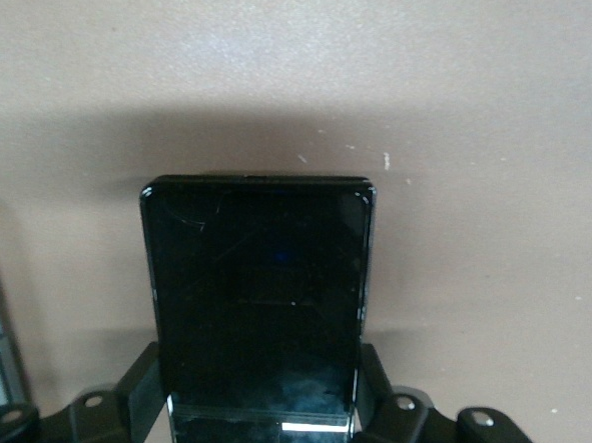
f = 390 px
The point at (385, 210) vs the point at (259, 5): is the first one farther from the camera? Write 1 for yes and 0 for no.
1
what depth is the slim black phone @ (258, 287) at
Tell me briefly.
12.7 centimeters.
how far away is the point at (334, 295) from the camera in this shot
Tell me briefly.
12.7 centimeters, roughly.
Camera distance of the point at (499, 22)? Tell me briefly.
Approximately 12.2 centimeters.
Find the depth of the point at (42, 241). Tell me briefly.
Estimated at 13.5 centimeters.
